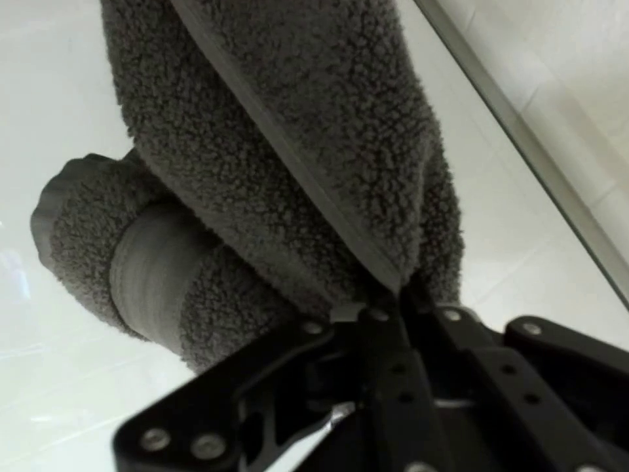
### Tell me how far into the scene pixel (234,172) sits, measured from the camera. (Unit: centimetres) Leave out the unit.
15.1

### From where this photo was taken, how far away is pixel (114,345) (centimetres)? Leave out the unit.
109.7

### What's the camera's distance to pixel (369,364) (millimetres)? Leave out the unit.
100

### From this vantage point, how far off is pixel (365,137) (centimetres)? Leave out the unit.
13.5

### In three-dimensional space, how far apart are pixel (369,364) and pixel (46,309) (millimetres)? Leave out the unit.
1188

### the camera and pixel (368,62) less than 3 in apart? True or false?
False

